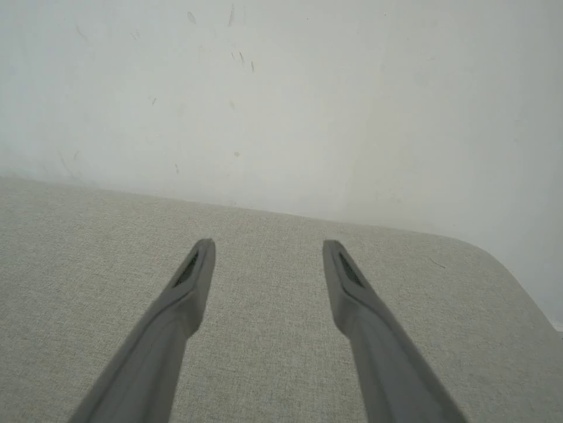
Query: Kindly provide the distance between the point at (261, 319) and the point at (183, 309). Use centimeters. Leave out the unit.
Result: 20.6
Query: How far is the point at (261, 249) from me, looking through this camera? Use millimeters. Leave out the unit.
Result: 365
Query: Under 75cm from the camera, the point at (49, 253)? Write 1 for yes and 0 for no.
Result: 1
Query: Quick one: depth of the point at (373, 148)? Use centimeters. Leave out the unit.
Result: 51.9
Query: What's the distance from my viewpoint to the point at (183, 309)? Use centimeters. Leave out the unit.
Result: 8.1
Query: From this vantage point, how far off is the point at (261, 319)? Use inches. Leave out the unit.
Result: 10.8
